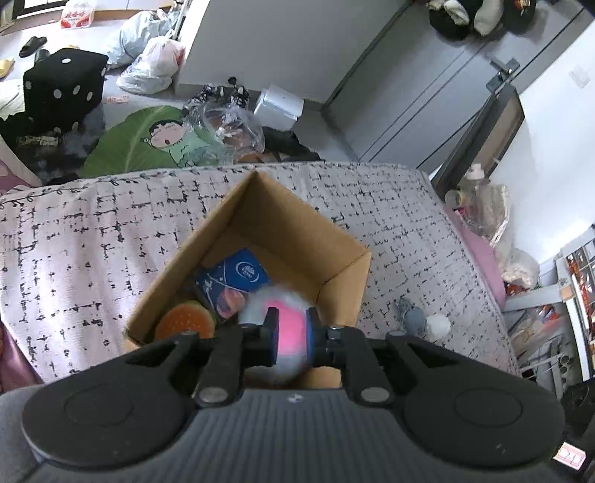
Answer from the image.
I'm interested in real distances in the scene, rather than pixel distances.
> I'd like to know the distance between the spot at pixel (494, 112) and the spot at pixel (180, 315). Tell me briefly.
About 35.3 inches, straight-line.
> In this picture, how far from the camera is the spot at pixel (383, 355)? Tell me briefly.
I'd estimate 3.5 inches.
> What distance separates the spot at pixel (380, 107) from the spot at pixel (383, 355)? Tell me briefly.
roughly 57.5 inches
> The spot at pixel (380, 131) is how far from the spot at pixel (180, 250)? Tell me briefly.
That's roughly 53.9 inches.
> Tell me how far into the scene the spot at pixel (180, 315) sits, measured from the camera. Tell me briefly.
Somewhere near 8.5 inches.
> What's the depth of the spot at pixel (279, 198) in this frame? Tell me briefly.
About 10.9 inches from the camera.
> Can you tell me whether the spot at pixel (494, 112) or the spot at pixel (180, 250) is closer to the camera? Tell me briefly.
It looks like the spot at pixel (180, 250) is nearer.
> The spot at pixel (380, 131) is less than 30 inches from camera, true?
No.
